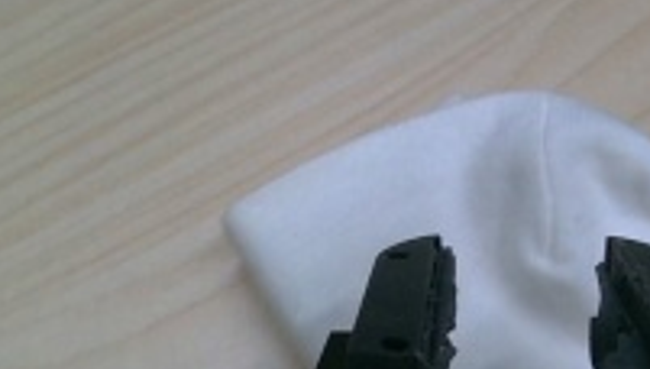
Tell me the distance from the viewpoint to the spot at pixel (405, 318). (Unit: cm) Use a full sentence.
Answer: The range from the camera to the spot at pixel (405, 318) is 7.7 centimetres.
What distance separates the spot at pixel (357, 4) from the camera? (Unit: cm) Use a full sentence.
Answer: The spot at pixel (357, 4) sits 19.9 centimetres from the camera.
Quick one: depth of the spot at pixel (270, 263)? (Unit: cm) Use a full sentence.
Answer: The camera is separated from the spot at pixel (270, 263) by 13.3 centimetres.
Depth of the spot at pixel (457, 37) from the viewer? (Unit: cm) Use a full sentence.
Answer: The spot at pixel (457, 37) is at a depth of 19.0 centimetres.
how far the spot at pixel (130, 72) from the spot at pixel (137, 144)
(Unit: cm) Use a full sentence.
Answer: Between the spot at pixel (130, 72) and the spot at pixel (137, 144), the distance is 2.3 centimetres.
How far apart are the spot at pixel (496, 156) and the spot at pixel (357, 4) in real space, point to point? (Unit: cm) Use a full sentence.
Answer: distance from the spot at pixel (496, 156) to the spot at pixel (357, 4) is roughly 8.7 centimetres
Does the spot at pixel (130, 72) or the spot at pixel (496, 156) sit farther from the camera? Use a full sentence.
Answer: Comparing how far the spot at pixel (130, 72) and the spot at pixel (496, 156) are from the camera, the farther is the spot at pixel (130, 72).
